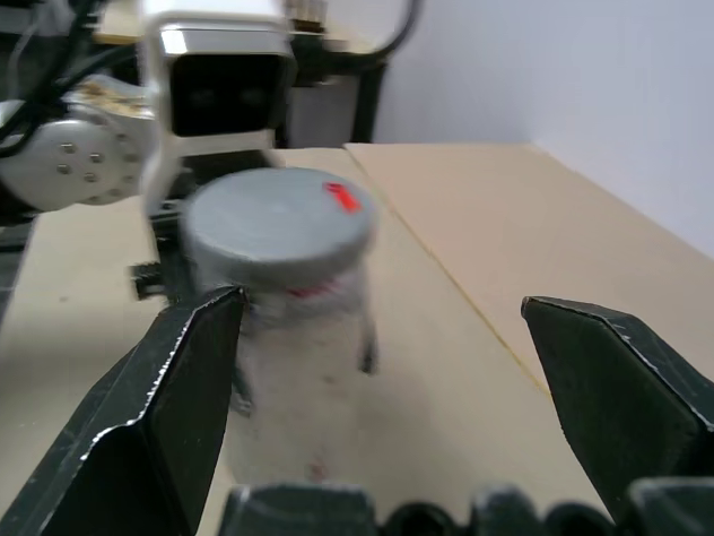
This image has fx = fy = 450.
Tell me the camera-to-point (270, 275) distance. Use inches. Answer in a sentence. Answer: The camera is 4.1 in from point (270, 275).
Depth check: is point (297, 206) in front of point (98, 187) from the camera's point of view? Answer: yep
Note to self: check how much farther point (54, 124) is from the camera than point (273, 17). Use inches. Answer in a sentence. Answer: Depth difference is 2.4 in.
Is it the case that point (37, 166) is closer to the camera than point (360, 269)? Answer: nope
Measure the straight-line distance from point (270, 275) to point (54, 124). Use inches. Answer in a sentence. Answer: The distance is about 6.8 in.
